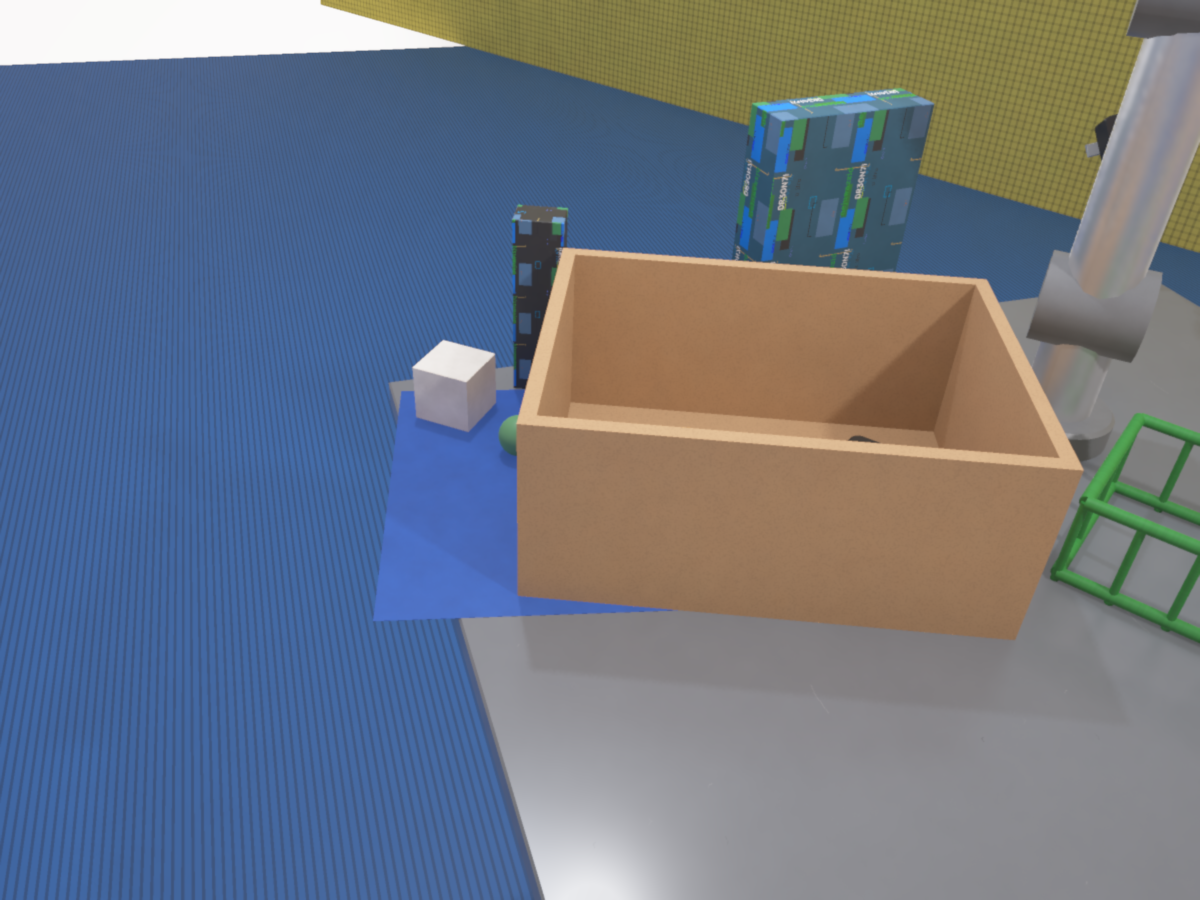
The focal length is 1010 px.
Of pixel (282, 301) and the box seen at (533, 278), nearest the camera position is the box seen at (533, 278).
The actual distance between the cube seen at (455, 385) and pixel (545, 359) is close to 20.7 cm.
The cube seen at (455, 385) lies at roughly 98.2 cm from the camera.
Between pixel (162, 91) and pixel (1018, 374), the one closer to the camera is pixel (1018, 374).
